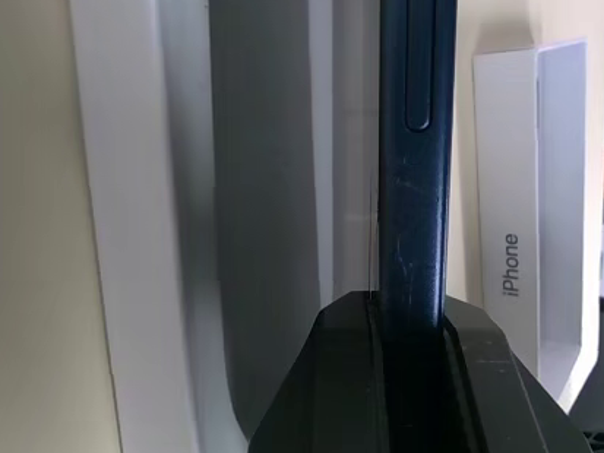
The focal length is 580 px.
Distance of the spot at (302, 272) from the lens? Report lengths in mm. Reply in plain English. The z-distance from the camera to the spot at (302, 272) is 134 mm.
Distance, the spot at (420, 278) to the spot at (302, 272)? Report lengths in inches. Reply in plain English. A string stretched from the spot at (420, 278) to the spot at (302, 272) would measure 2.4 in.
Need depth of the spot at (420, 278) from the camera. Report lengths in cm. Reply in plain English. The spot at (420, 278) is at a depth of 7.5 cm.
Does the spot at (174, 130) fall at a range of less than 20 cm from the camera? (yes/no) Yes
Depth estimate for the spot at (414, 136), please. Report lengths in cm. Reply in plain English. The spot at (414, 136) lies at roughly 7.5 cm from the camera.
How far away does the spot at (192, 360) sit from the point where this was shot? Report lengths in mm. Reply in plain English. From where the picture was taken, the spot at (192, 360) is about 106 mm away.
